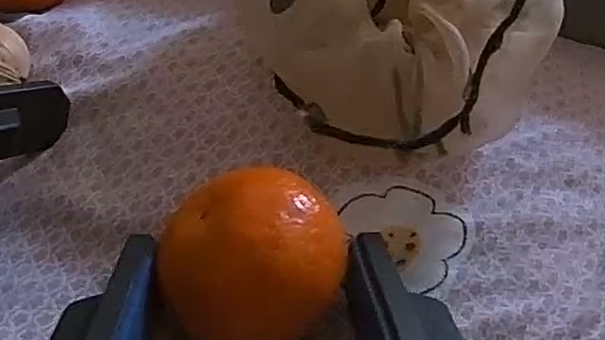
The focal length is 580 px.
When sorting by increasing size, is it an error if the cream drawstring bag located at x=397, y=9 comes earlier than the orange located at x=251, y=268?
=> Yes
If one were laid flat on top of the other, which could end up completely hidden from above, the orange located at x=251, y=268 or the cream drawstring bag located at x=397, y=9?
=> The orange
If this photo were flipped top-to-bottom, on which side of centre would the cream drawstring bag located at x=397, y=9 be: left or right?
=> Right
